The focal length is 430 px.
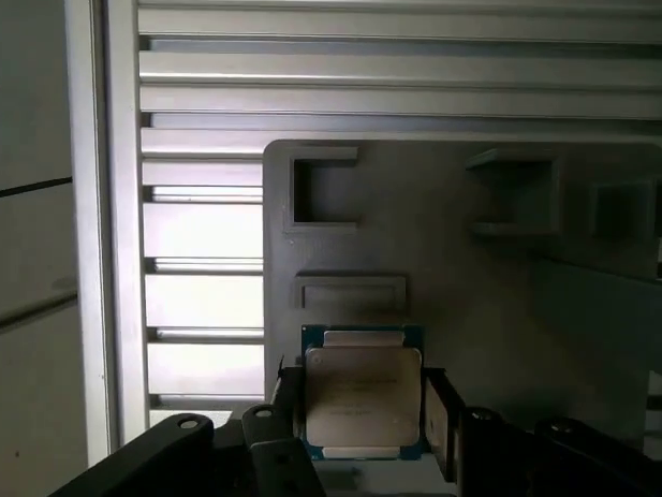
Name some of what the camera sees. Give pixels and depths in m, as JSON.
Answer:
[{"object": "cpu", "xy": [363, 389], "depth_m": 0.155}, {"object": "fixture", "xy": [500, 269], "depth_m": 0.231}, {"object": "bench", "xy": [414, 77], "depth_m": 0.228}]

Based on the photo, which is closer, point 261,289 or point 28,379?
point 261,289

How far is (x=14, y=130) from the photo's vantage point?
3.323 feet

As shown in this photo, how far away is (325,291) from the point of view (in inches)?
8.64

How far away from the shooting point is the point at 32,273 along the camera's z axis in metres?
1.044

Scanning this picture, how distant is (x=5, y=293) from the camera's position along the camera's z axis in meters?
1.046

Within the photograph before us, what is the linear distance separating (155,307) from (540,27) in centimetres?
26.0

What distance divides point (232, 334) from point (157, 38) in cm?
16.5

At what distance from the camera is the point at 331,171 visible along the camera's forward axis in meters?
0.225

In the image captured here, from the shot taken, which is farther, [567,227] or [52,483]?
[52,483]

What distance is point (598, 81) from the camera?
0.229 meters

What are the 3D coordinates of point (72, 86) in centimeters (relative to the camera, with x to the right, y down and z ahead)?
(-13.8, -8.7, 22.5)

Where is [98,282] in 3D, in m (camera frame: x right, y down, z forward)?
(-0.129, 0.019, 0.233)

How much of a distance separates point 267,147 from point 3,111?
1.120m

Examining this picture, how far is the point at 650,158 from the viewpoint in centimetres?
22.9

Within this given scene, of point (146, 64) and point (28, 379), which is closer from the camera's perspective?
point (146, 64)

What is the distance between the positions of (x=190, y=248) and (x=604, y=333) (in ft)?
0.659

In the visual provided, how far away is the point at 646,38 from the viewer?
0.744ft
